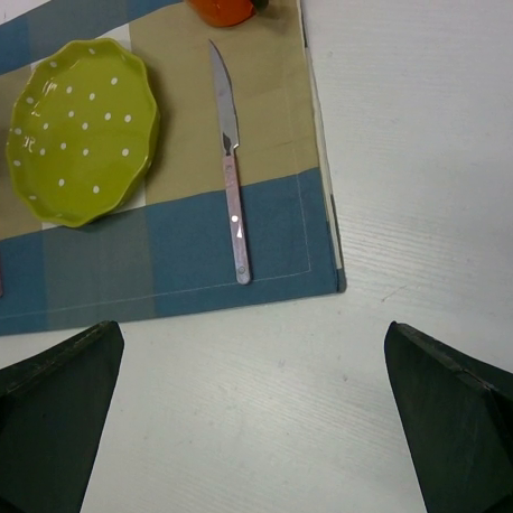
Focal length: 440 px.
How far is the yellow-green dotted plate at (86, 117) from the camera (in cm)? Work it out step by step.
True size ≈ 19.0 cm
Edge pixels: (67, 224), (100, 39)
Apparent size = √((100 - 67)² + (224 - 39)²) = 188 px
Distance from the camera = focal length · true size / apparent size = 440 · 19.0 / 188 = 44.5 cm
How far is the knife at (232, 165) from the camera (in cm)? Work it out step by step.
True size ≈ 21.5 cm
Edge pixels: (220, 54), (245, 283)
Apparent size = √((245 - 220)² + (283 - 54)²) = 230 px
Distance from the camera = focal length · true size / apparent size = 440 · 21.5 / 230 = 41.1 cm
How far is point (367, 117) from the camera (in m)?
0.354
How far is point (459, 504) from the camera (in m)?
0.093
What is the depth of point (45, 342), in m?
0.463
